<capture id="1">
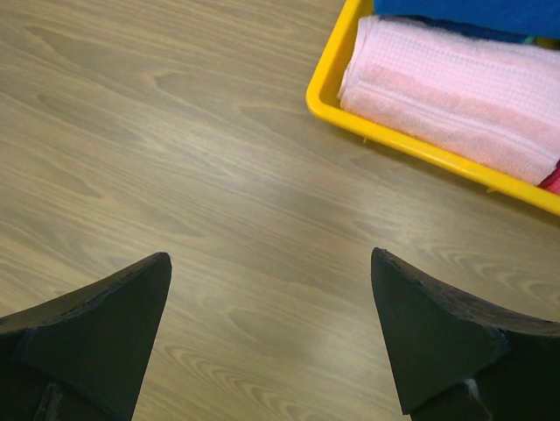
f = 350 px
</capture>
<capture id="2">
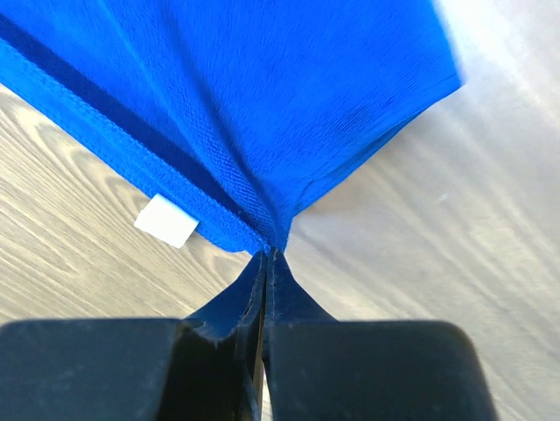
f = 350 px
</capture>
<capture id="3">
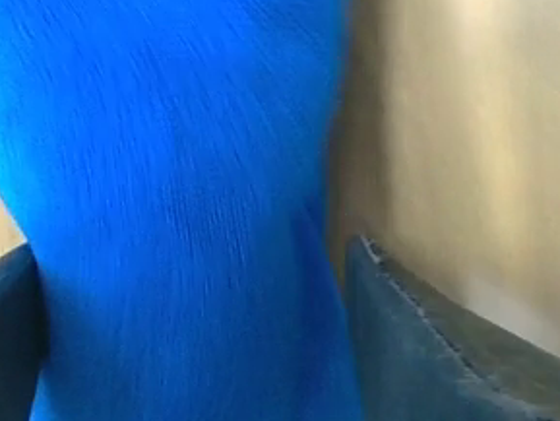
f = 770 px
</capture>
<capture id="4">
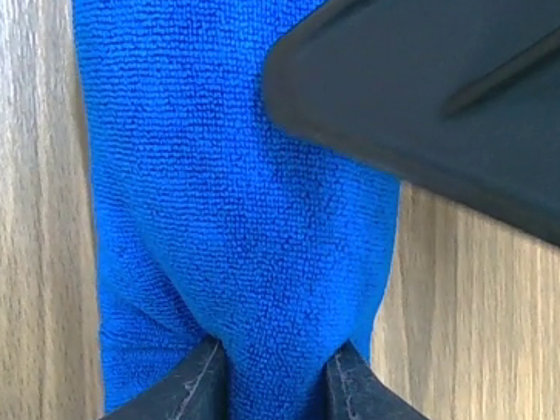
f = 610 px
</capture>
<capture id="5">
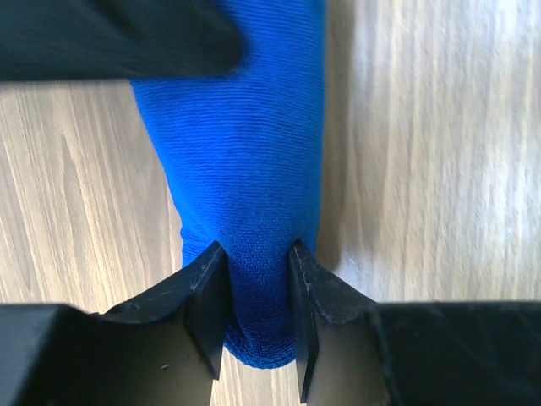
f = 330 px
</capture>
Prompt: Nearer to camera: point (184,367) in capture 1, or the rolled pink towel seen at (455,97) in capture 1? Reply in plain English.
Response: The rolled pink towel seen at (455,97) in capture 1, by the look of it.

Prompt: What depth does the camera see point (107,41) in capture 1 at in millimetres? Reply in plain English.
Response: 403 millimeters, roughly.

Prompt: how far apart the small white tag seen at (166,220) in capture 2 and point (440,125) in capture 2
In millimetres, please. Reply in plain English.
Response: My estimate is 132 millimeters.

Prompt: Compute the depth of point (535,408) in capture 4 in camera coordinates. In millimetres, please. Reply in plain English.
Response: That's 232 millimeters.

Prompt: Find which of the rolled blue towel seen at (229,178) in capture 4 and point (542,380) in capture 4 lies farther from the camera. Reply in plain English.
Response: I'd go with point (542,380) in capture 4.

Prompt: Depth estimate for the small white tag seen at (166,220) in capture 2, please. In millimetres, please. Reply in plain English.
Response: That's 173 millimeters.

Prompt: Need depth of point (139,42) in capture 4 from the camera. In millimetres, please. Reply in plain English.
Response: Roughly 113 millimeters.

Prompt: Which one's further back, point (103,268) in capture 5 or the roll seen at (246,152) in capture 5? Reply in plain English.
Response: Point (103,268) in capture 5 is further.

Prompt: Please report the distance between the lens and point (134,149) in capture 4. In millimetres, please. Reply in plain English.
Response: Close to 118 millimeters.

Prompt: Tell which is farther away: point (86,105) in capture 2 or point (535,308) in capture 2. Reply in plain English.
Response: It's point (535,308) in capture 2.

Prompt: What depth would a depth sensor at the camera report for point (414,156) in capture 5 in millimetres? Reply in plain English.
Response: 148 millimeters.

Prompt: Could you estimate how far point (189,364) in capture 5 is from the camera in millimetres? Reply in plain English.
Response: Looks like 67 millimeters.

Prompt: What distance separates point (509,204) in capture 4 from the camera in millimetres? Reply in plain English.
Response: Somewhere near 74 millimeters.

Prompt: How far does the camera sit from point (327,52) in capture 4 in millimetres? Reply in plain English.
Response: 93 millimeters.

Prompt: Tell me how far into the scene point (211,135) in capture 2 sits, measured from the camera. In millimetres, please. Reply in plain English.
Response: The camera is 151 millimeters from point (211,135) in capture 2.

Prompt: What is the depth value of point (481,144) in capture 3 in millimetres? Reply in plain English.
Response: It's roughly 148 millimeters from the lens.

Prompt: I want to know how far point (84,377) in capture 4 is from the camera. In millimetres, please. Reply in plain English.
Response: I'd estimate 156 millimeters.

